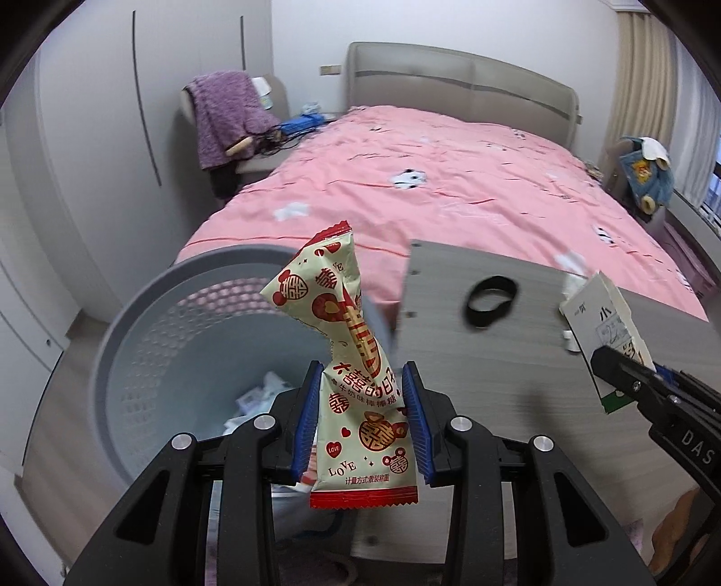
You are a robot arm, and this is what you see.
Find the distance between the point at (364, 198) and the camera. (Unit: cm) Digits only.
53.6
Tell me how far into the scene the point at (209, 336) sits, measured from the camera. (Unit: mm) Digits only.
303
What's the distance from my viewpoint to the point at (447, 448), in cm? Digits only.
6.9
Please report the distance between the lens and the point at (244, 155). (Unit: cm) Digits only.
101.9
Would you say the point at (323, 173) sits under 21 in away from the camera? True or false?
False
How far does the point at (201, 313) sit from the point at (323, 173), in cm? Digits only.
54.0
